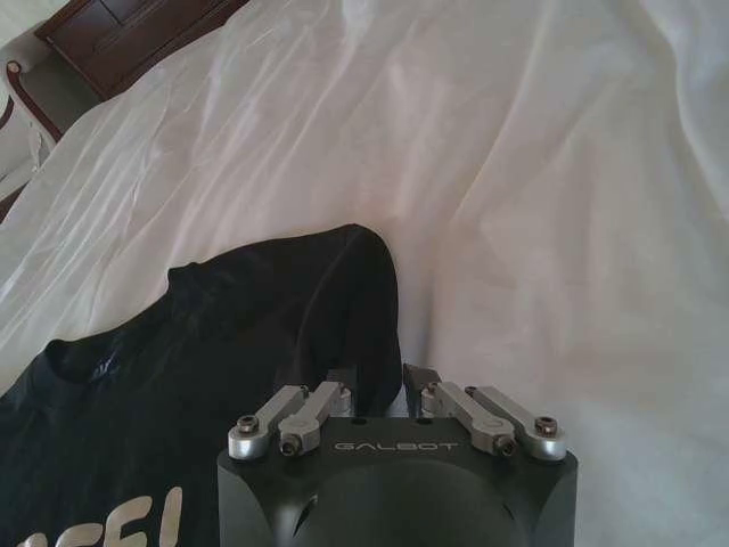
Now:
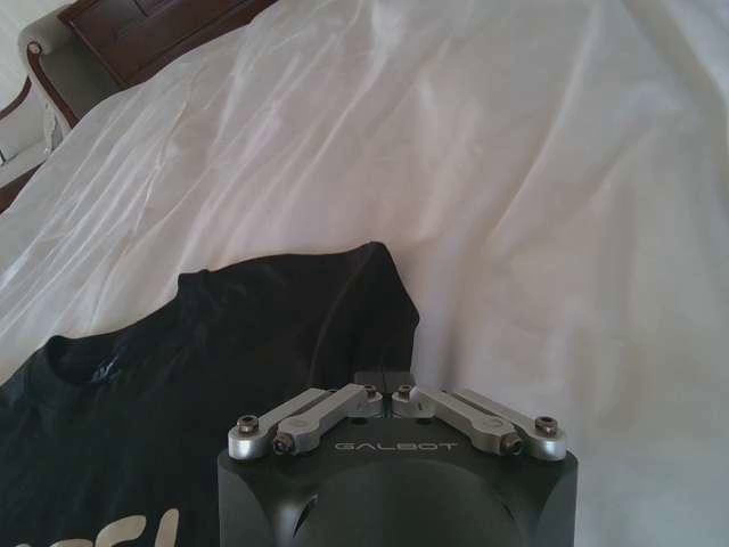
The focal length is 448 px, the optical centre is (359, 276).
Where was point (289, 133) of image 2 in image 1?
[268, 126]
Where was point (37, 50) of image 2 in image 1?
[16, 69]
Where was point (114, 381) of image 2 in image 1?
[113, 376]
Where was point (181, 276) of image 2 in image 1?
[171, 270]
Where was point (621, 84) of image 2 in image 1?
[579, 48]
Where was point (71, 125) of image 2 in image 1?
[55, 140]
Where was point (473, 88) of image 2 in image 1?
[440, 65]
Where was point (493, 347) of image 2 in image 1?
[467, 305]
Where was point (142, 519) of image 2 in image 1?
[149, 499]
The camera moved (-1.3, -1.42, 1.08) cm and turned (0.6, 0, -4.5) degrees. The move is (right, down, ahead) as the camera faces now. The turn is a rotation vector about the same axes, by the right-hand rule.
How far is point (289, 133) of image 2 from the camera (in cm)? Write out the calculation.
In image 1: (268, 126)
Lens distortion: small
Without the rotation = (268, 126) rotated by (-0.6, 0, 4.5) degrees = (280, 125)
Disparity in x = 280 − 289 = -9 px, too small to triangulate
Depth ≈ 53.7 cm
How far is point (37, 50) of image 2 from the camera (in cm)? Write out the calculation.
In image 1: (16, 69)
Lens distortion: small
Without the rotation = (16, 69) rotated by (-0.6, 0, 4.5) degrees = (35, 49)
Disparity in x = 35 − 37 = -2 px, too small to triangulate
Depth ≈ 221.8 cm
